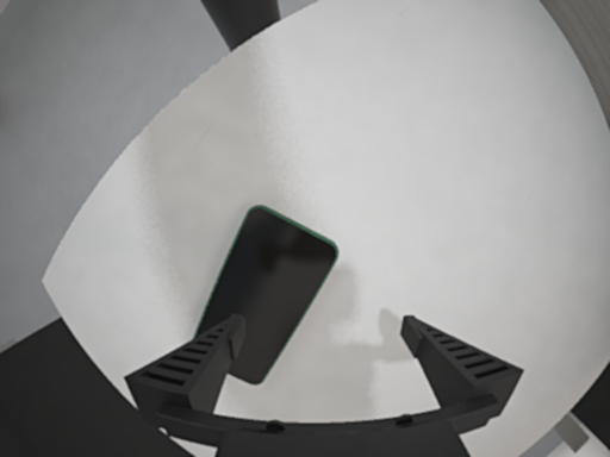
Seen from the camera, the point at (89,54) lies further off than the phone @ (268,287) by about sixty centimetres.
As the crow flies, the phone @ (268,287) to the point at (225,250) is four centimetres.
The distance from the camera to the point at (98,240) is eighteen centimetres.
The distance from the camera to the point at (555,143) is sixteen centimetres.
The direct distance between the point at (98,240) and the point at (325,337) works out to twenty-two centimetres.
